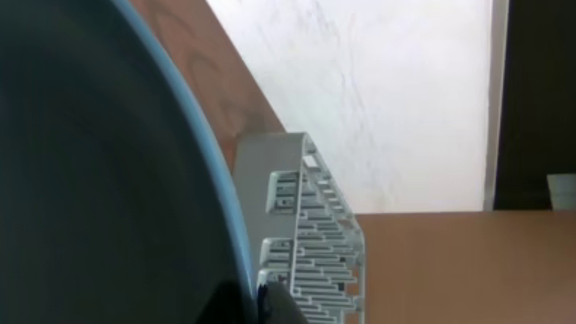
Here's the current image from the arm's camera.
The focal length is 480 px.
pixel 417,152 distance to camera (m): 0.951
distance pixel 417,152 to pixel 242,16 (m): 0.472
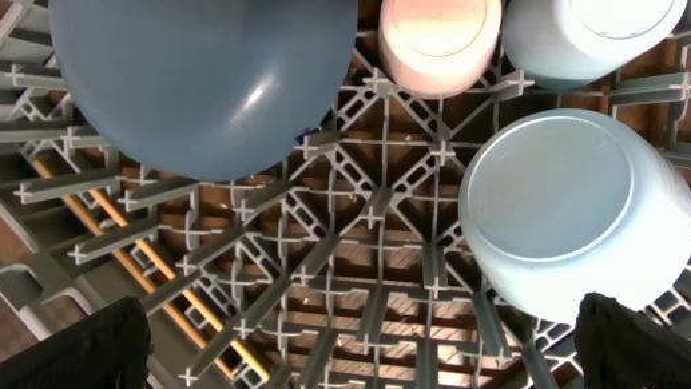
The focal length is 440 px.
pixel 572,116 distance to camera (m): 0.224
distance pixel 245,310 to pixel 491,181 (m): 0.225
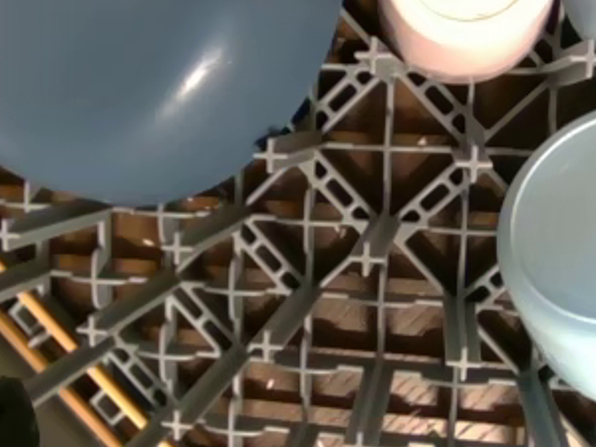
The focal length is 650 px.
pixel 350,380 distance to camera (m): 0.343
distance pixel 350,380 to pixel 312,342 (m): 0.028
